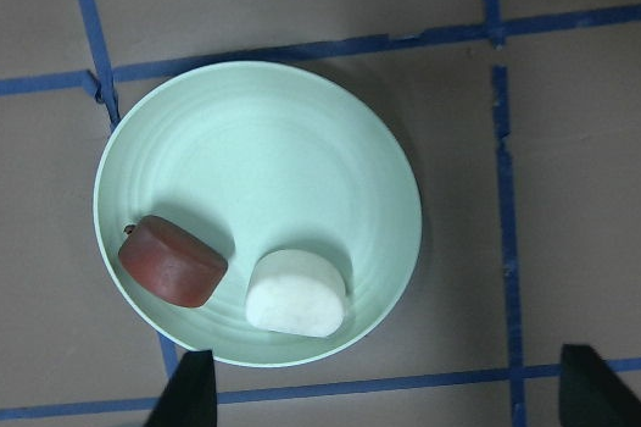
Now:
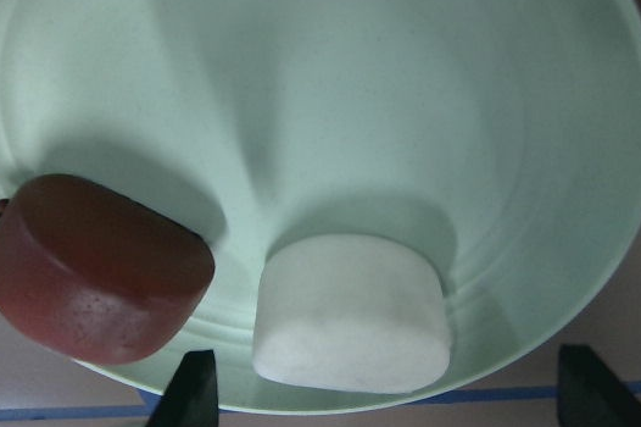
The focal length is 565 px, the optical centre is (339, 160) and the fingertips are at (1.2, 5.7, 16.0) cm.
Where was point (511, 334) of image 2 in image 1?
[381, 308]
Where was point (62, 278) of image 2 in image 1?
[162, 250]
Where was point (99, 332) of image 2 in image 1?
[174, 279]
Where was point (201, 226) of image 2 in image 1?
[222, 249]
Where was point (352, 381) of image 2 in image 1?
[293, 320]
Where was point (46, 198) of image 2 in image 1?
[154, 222]
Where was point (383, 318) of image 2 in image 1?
[307, 277]
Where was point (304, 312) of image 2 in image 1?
[270, 274]
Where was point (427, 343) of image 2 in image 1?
[330, 294]
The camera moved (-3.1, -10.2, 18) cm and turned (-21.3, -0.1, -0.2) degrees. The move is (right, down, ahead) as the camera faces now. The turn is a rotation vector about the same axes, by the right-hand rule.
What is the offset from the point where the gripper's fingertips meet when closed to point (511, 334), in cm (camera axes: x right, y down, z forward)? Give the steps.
Match in image 1: (381, 308)
Lens distortion: small
Without the rotation = (381, 308) rotated by (21.3, 0.1, 0.2) degrees = (381, 95)
Disparity in y = 95 − 334 = -239 px
Pixels from centre = 95 − 160 = -65 px
Depth = (focal length × move down − pixels from centre × move ahead) ÷ disparity = (565 × (-10.2) − (-65) × 18) ÷ (-239) = (-5763 − (-1170)) ÷ (-239) = -4593 ÷ (-239) = 19.2 cm
Right of the camera = (x − centre x) × depth ÷ focal length = (511 − 339) × 19.2 ÷ 565 = 5.8 cm
Down from the camera = (y − centre y) × depth ÷ focal length = (334 − 160) × 19.2 ÷ 565 = 5.9 cm
Offset = (right, down, depth) − fingertips = (5.8, 5.9, 19.2) − (1.2, 5.7, 16.0) = (4.6, 0.2, 3.2) cm
Is that point where the fingertips would close? no
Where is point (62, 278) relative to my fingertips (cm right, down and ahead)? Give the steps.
Match in image 1: (162, 250)
Lens distortion: small
Without the rotation = (162, 250) rotated by (21.3, 0.1, 0.2) degrees = (161, 37)
Disparity in y = 37 − 278 = -241 px
Pixels from centre = 37 − 160 = -123 px
Depth = (focal length × move down − pixels from centre × move ahead) ÷ disparity = (565 × (-10.2) − (-123) × 18) ÷ (-241) = (-5763 − (-2214)) ÷ (-241) = -3549 ÷ (-241) = 14.7 cm
Right of the camera = (x − centre x) × depth ÷ focal length = (62 − 339) × 14.7 ÷ 565 = -7.2 cm
Down from the camera = (y − centre y) × depth ÷ focal length = (278 − 160) × 14.7 ÷ 565 = 3.1 cm
Offset = (right, down, depth) − fingertips = (-7.2, 3.1, 14.7) − (1.2, 5.7, 16.0) = (-8.4, -2.6, -1.3) cm
Is that point where the fingertips would close? no
